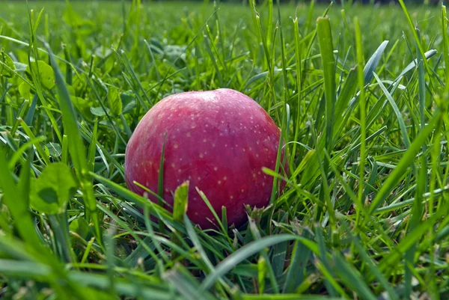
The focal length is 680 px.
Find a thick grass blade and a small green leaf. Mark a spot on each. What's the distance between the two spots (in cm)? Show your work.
Thick grass blade: at (76, 147), depth ≈ 27.4 cm
Small green leaf: at (52, 188), depth ≈ 28.4 cm
Gap across the image ≈ 2.1 cm
Depth gap = 28.4 - 27.4 = 1.0 cm
Total distance = sqrt(gap across the image^2 + depth gap^2) = sqrt(2.1^2 + 1.0^2) = 2.3 cm
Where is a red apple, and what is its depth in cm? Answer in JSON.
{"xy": [206, 152], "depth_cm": 31.8}
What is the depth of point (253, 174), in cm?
32.3
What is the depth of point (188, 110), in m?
0.329
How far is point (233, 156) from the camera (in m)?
0.319
